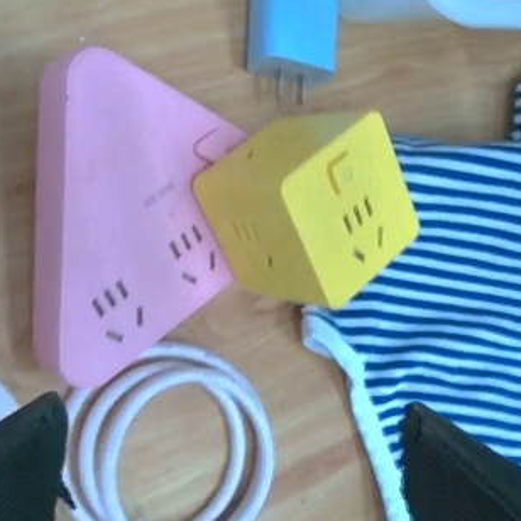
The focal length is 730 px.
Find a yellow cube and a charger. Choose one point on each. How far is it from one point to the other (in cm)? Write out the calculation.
Yellow cube: at (307, 207), depth ≈ 27.0 cm
Charger: at (291, 53), depth ≈ 34.9 cm
Offset in the image plane ≈ 8.6 cm
Depth offset = 34.9 − 27.0 = 7.9 cm
Total distance = √(offset in the image plane² + depth offset²) = √(8.6² + 7.9²) = 11.7 cm
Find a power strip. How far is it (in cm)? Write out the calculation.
Position in the image: (132, 266)
Opposite edges: (132, 361), (144, 72)
Size in pixels = √((144 − 132)² + (361 − 72)²) = 289 px
Real size ≈ 11.7 cm
Distance = focal length × real size / size in pixels = 730 × 11.7 / 289 = 29.6 cm
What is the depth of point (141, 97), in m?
0.293
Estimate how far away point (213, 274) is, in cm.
32.3
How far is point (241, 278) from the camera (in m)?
0.323
